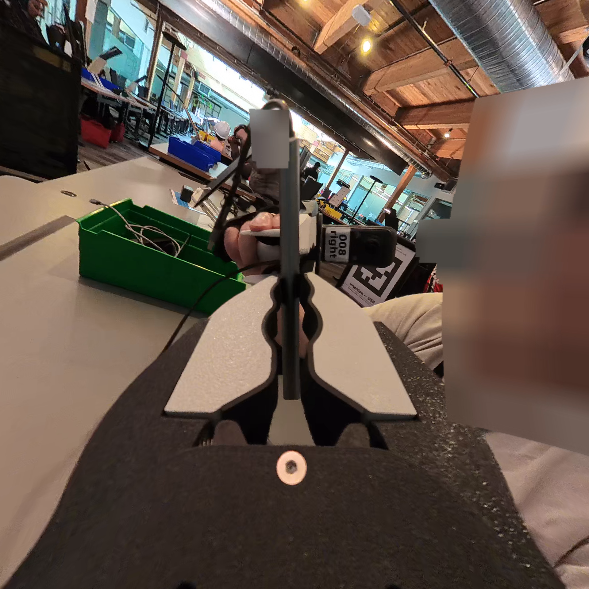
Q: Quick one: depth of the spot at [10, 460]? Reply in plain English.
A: In camera coordinates, the spot at [10, 460] has a depth of 8.4 in.
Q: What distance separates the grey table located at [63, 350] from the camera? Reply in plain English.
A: The depth of the grey table located at [63, 350] is 12.3 in.
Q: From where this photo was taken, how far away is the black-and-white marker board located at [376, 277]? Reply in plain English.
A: The depth of the black-and-white marker board located at [376, 277] is 36.4 in.
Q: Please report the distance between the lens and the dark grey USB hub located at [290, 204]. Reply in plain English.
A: The dark grey USB hub located at [290, 204] has a depth from the camera of 4.5 in.
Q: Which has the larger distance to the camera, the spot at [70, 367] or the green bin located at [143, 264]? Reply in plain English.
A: When the spot at [70, 367] and the green bin located at [143, 264] are compared by camera distance, the farther is the green bin located at [143, 264].
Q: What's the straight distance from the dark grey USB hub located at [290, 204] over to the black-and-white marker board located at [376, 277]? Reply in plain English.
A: From the dark grey USB hub located at [290, 204] to the black-and-white marker board located at [376, 277] it is 34.2 in.
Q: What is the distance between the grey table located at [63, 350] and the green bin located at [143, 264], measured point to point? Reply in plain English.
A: Between the grey table located at [63, 350] and the green bin located at [143, 264], the distance is 6.7 in.
